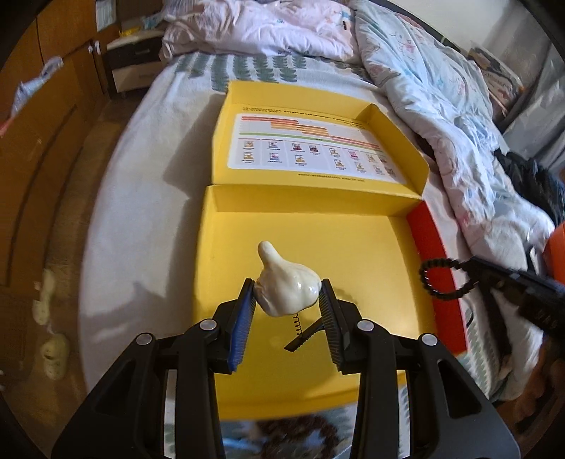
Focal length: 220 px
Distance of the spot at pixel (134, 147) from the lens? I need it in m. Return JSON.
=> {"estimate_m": 0.310}
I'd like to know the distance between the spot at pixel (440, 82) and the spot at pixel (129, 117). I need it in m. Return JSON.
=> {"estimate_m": 1.723}
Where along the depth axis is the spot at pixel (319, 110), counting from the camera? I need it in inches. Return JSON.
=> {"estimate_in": 16.6}
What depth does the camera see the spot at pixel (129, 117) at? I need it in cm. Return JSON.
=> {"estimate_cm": 88.9}
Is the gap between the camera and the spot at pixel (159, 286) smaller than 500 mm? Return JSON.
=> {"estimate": true}
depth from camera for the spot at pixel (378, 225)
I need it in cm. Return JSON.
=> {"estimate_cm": 32.4}
